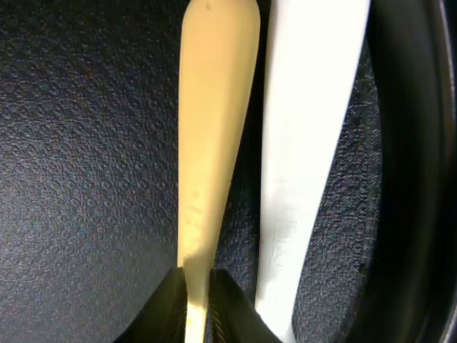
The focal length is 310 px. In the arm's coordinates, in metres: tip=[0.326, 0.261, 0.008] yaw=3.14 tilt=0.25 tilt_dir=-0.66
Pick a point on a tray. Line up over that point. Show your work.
Tray: pixel (10, 143)
Going straight down, the gripper lands at: (196, 283)
Gap right in the image ≈ -0.071 m
Gap up in the image ≈ 0.039 m
Image right, in the arm's axes = (cos(yaw), sin(yaw)) = (cos(3.14), sin(3.14)) = (-1.000, 0.002)
Image up, in the arm's axes = (-sin(yaw), cos(yaw)) = (-0.002, -1.000)
Move = gap right × image right + gap up × image up = -0.071 × (-1.000, 0.002) + 0.039 × (-0.002, -1.000) = (0.071, -0.039) m
Goal = tip + move = (0.326, 0.261) + (0.071, -0.039) = (0.397, 0.222) m
Distance to move = √(0.071² + (-0.039)²) = 0.081 m
Lined up before moving (within 0.02 m)? 0.081 ≥ 0.02, so no
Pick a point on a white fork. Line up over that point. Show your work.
White fork: pixel (305, 125)
Going straight down, the gripper lands at: (196, 283)
Gap right in the image ≈ 0.028 m
Gap up in the image ≈ 0.049 m
Image right, in the arm's axes = (cos(yaw), sin(yaw)) = (cos(3.14), sin(3.14)) = (-1.000, 0.002)
Image up, in the arm's axes = (-sin(yaw), cos(yaw)) = (-0.002, -1.000)
Move = gap right × image right + gap up × image up = 0.028 × (-1.000, 0.002) + 0.049 × (-0.002, -1.000) = (-0.028, -0.049) m
Goal = tip + move = (0.326, 0.261) + (-0.028, -0.049) = (0.298, 0.212) m
Distance to move = √((-0.028)² + (-0.049)²) = 0.056 m
Lined up before moving (within 0.02 m)? 0.056 ≥ 0.02, so no
